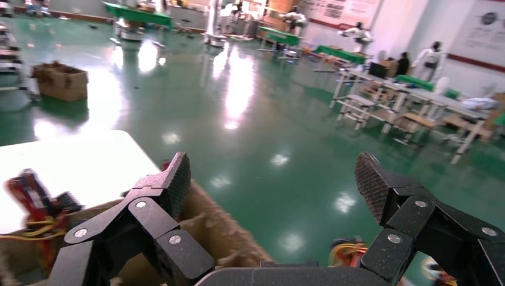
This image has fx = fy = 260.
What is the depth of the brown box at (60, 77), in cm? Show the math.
Physical size ≈ 37.3 cm
Endpoints: (55, 98), (64, 64)
Size in pixels = √((64 - 55)² + (98 - 64)²) = 35 px
Depth = focal length × physical size / size in pixels = 260 × 37.3 / 35 = 277.1 cm
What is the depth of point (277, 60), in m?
7.431
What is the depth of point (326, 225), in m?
2.068
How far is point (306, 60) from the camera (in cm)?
808.7
